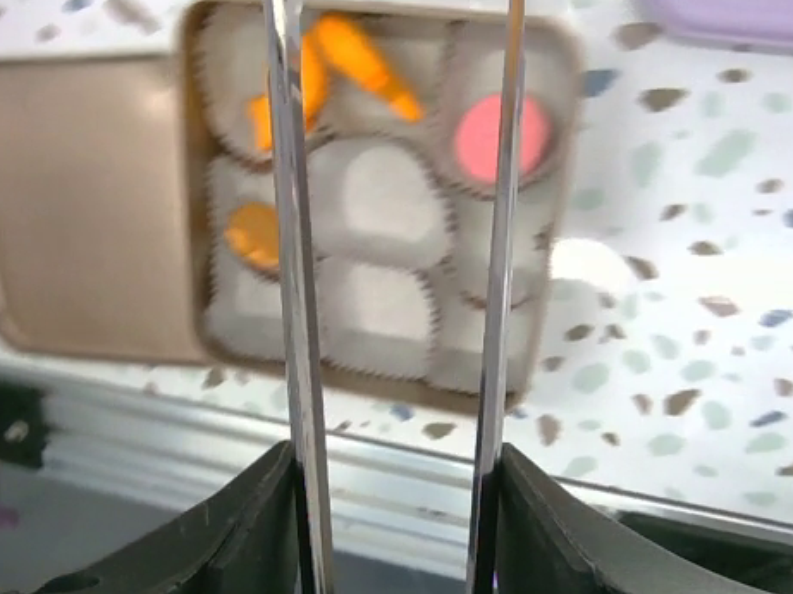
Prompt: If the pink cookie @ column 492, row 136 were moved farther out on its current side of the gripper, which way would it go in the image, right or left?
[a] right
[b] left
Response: a

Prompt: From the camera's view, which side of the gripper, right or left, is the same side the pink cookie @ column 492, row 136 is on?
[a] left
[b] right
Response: b

